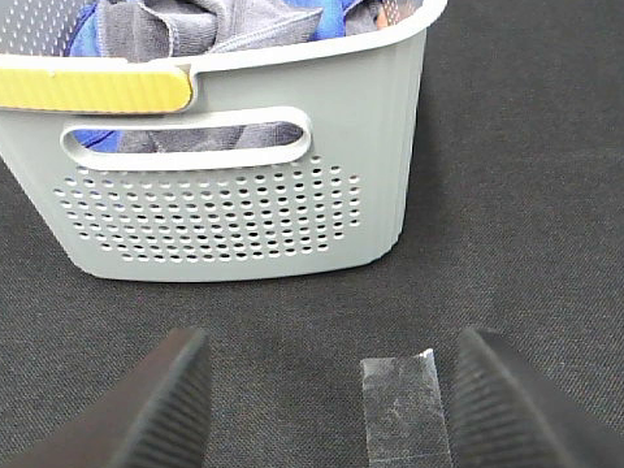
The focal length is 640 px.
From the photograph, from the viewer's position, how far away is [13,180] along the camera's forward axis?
1.640 feet

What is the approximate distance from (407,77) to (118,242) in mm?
200

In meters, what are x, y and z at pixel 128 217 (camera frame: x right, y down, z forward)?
(-0.105, -0.010, 0.372)

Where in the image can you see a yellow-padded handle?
[64,79]

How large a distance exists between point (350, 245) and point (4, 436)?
8.89 inches

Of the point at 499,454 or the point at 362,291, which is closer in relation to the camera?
the point at 499,454

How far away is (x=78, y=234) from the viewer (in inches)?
15.34

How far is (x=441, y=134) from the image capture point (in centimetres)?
50.3

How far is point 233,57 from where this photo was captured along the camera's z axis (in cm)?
28.0

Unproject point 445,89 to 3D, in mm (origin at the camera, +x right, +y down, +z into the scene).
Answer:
(113, -123, 537)

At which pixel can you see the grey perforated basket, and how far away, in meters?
(233,202), 0.358 meters

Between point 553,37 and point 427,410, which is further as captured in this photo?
point 553,37

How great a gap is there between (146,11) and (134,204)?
11.1 cm

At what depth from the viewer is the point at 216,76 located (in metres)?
0.29

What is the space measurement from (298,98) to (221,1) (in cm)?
13.4

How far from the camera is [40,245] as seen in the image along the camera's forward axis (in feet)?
1.51

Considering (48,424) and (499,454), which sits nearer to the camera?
(499,454)

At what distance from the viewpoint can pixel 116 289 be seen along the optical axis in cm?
43.3

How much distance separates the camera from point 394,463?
352mm
